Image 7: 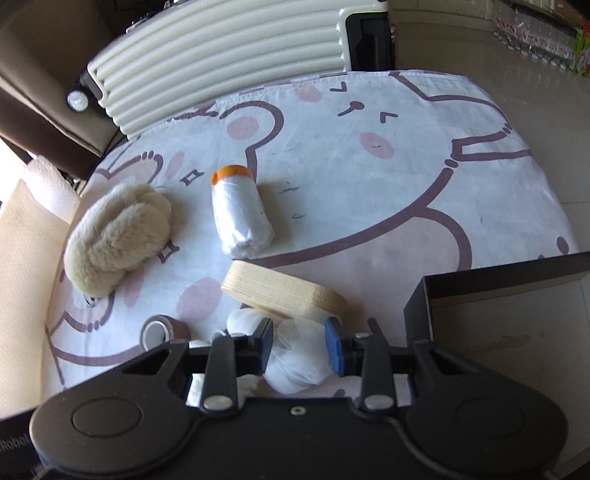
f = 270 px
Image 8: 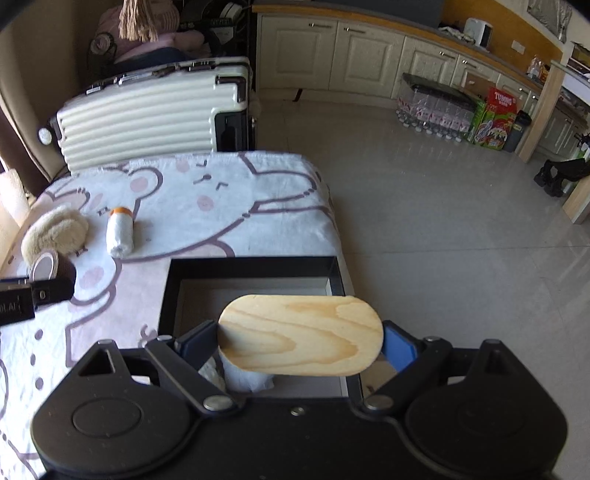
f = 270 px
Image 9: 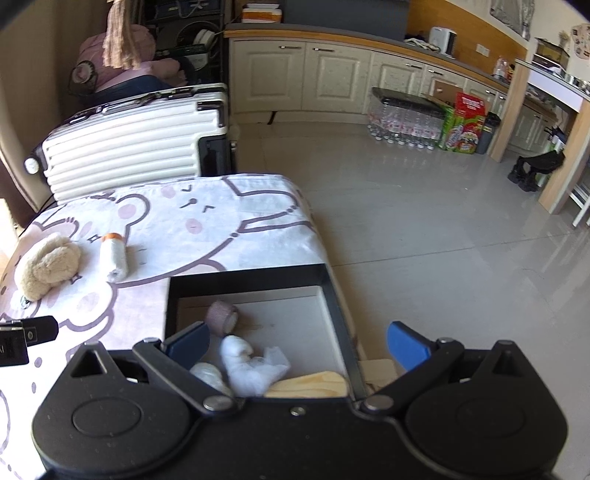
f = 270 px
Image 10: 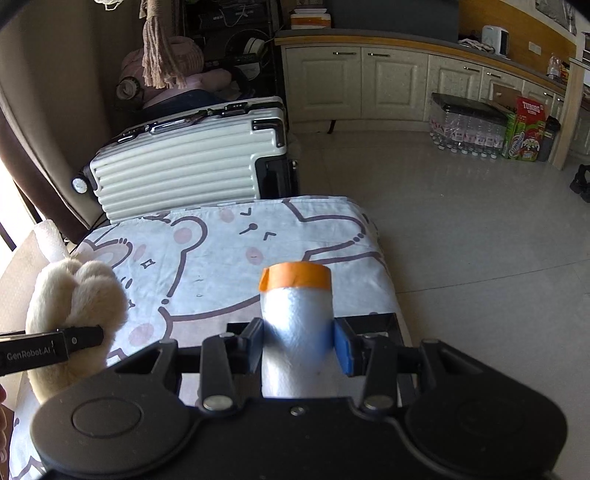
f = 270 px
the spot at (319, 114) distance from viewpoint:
1.221 meters.
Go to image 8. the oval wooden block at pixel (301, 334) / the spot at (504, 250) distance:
0.886 meters.
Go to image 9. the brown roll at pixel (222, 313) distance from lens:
0.310 meters.
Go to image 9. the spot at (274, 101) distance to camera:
1.226 meters.
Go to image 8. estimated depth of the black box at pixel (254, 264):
0.321 meters.
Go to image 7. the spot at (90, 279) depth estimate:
0.221 meters.
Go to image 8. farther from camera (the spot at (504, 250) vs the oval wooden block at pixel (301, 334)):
The spot at (504, 250).
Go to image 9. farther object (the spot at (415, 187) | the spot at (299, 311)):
The spot at (415, 187).
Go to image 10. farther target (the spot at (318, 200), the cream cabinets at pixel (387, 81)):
The cream cabinets at pixel (387, 81).
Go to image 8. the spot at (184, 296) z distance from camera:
0.327 meters.
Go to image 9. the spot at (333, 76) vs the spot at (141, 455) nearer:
The spot at (141, 455).
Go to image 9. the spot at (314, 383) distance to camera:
0.277 meters.
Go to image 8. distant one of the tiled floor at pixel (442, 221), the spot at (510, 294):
The tiled floor at pixel (442, 221).
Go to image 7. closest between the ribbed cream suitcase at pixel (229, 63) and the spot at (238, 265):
The spot at (238, 265).
